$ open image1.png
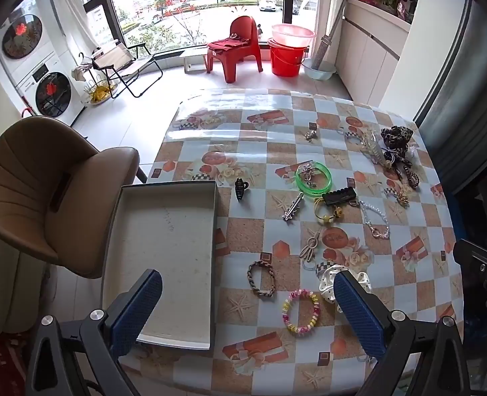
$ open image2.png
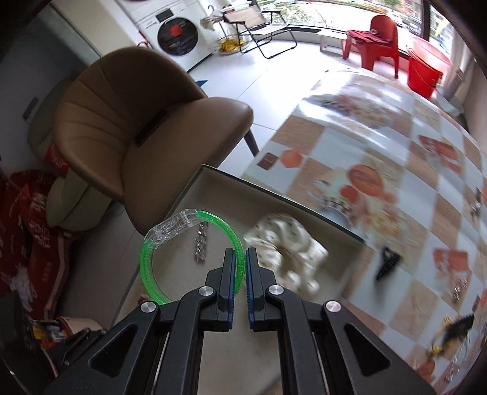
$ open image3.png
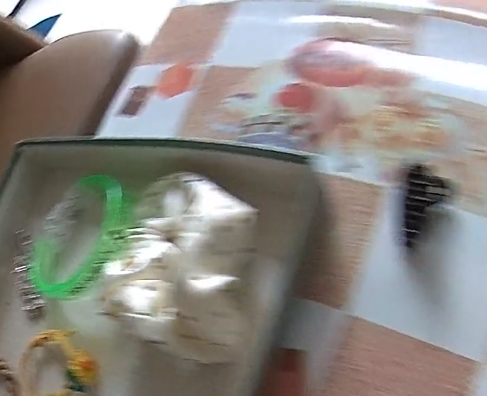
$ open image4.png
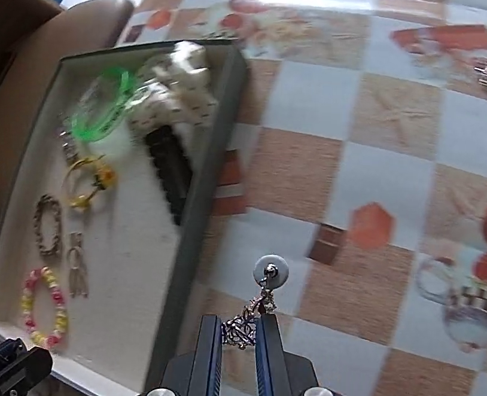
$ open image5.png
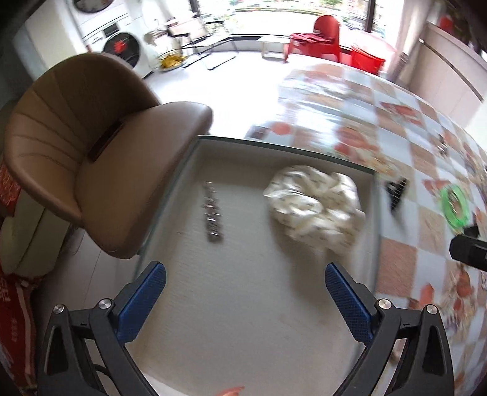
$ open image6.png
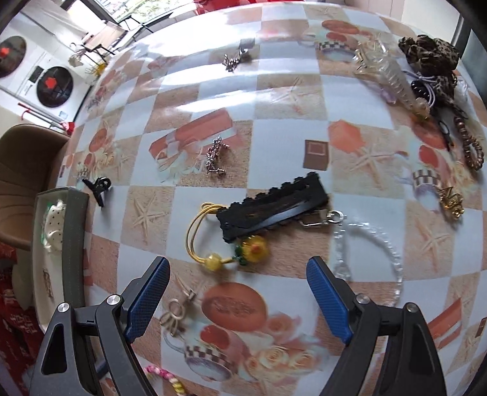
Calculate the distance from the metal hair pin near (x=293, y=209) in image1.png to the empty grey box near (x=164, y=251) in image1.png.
The estimated distance from the empty grey box near (x=164, y=251) in image1.png to the metal hair pin near (x=293, y=209) in image1.png is 9.8 inches.
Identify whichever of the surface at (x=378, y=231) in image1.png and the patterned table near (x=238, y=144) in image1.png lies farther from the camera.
Checking the surface at (x=378, y=231) in image1.png against the patterned table near (x=238, y=144) in image1.png, the farther from the camera turns out to be the patterned table near (x=238, y=144) in image1.png.
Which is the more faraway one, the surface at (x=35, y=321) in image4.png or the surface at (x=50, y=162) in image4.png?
Seen from the camera, of the surface at (x=35, y=321) in image4.png and the surface at (x=50, y=162) in image4.png the further one is the surface at (x=50, y=162) in image4.png.
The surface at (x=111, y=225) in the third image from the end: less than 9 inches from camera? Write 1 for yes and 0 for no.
0
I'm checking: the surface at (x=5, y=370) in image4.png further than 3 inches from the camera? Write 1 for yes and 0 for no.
1
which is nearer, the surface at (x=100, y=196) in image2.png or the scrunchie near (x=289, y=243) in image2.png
Of the surface at (x=100, y=196) in image2.png and the scrunchie near (x=289, y=243) in image2.png, the camera is closer to the scrunchie near (x=289, y=243) in image2.png.
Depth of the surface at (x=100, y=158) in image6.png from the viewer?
From the lens, the surface at (x=100, y=158) in image6.png is about 8.7 inches away.
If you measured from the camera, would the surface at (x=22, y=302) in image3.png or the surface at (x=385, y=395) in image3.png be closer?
In the depth comparison of the surface at (x=22, y=302) in image3.png and the surface at (x=385, y=395) in image3.png, the closer one is the surface at (x=385, y=395) in image3.png.
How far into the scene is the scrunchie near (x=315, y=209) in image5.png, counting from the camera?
Looking through the camera, the scrunchie near (x=315, y=209) in image5.png is about 6.2 inches away.
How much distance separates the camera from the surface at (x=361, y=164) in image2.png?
The surface at (x=361, y=164) in image2.png is at a depth of 8.0 inches.
